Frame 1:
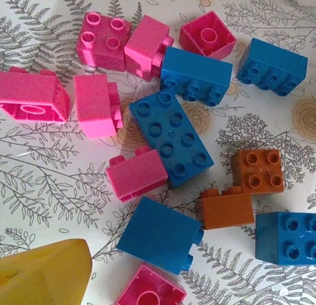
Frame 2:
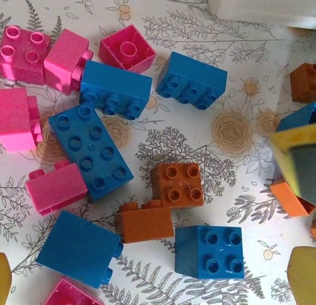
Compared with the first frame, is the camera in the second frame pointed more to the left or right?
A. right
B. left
A
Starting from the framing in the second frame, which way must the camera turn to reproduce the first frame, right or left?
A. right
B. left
B
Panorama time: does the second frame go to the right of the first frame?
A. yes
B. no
A
